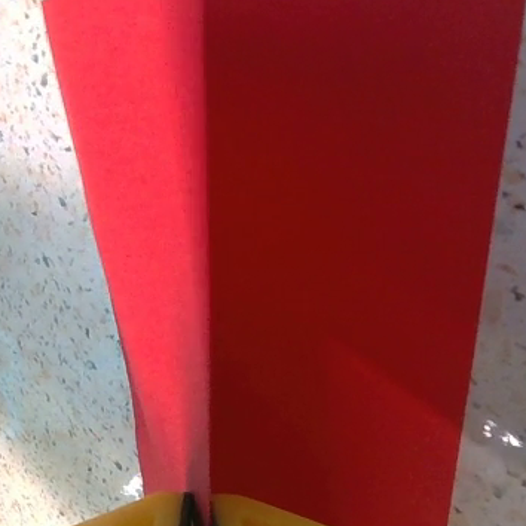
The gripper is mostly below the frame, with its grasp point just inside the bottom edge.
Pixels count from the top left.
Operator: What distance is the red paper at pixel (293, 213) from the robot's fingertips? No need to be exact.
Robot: 6 centimetres, roughly.
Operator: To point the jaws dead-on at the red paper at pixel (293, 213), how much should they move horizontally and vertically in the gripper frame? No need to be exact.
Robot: Shift 2 centimetres to the right and 4 centimetres up.
